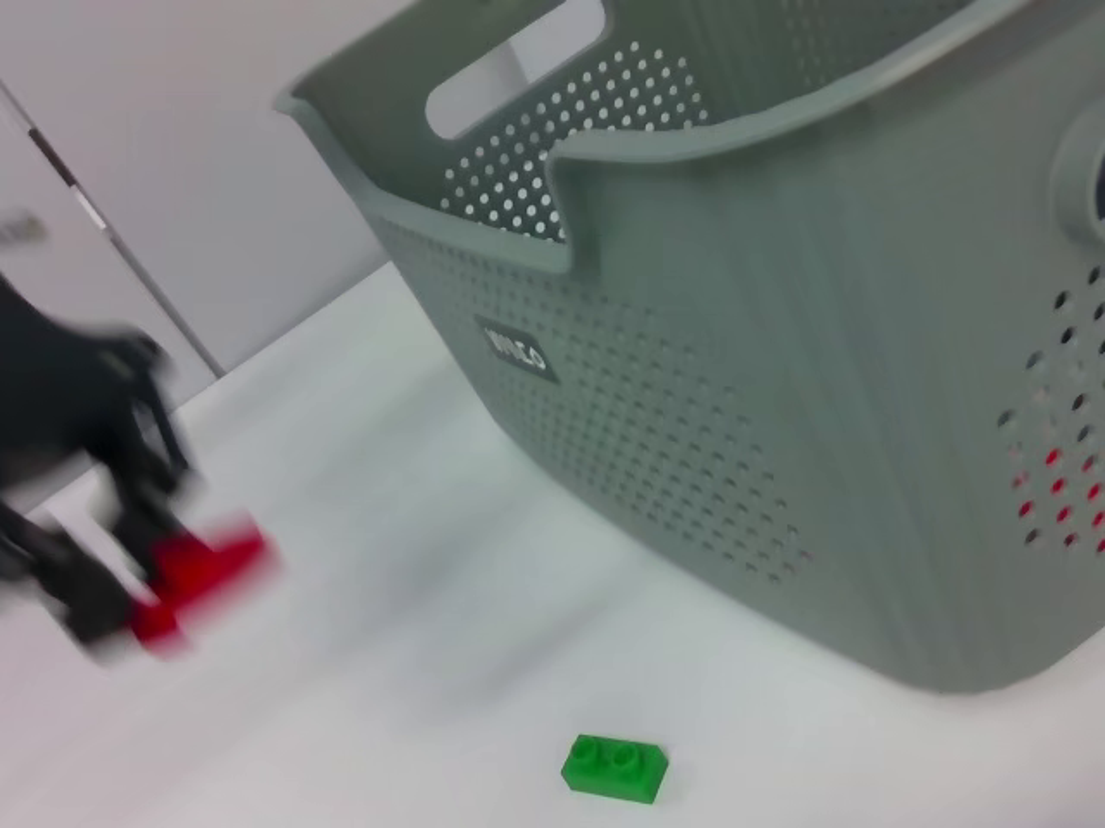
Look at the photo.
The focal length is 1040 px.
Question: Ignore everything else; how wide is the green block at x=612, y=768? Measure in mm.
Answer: 17

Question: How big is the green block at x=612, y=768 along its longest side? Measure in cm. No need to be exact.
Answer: 3

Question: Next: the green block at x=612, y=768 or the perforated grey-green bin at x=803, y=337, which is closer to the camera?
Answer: perforated grey-green bin

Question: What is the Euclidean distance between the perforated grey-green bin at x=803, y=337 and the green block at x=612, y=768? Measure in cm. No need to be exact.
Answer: 17

